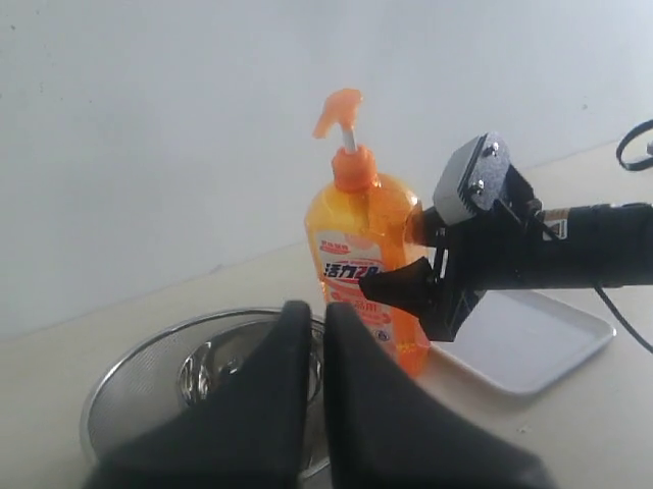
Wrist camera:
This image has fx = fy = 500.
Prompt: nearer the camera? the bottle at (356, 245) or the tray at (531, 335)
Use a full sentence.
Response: Between the bottle at (356, 245) and the tray at (531, 335), the one closer to the camera is the bottle.

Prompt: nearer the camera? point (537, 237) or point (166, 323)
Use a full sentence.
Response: Between point (537, 237) and point (166, 323), the one closer to the camera is point (537, 237).

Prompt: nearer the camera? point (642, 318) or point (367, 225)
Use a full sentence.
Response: Between point (642, 318) and point (367, 225), the one closer to the camera is point (367, 225).

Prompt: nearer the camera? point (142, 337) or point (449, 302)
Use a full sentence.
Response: Between point (142, 337) and point (449, 302), the one closer to the camera is point (449, 302).

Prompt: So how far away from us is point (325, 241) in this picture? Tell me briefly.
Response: Point (325, 241) appears at a camera distance of 41.5 centimeters.

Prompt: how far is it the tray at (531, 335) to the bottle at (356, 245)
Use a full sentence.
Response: A straight line from the tray at (531, 335) to the bottle at (356, 245) would be 25.8 centimeters long.

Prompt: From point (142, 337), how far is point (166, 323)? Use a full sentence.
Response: A straight line from point (142, 337) to point (166, 323) would be 3.3 centimeters long.

